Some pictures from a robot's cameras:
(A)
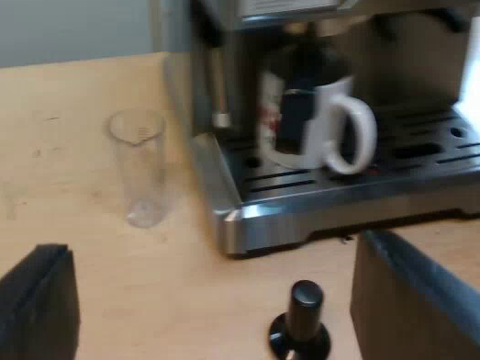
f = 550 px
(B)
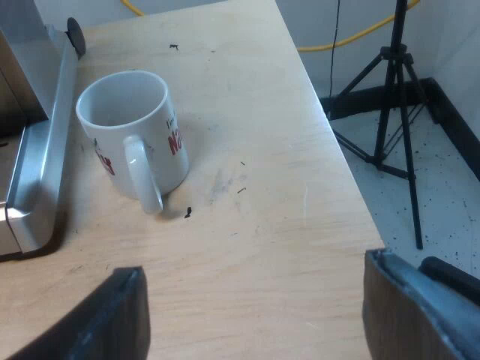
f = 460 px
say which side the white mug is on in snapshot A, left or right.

Right.

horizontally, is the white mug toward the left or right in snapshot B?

Left.

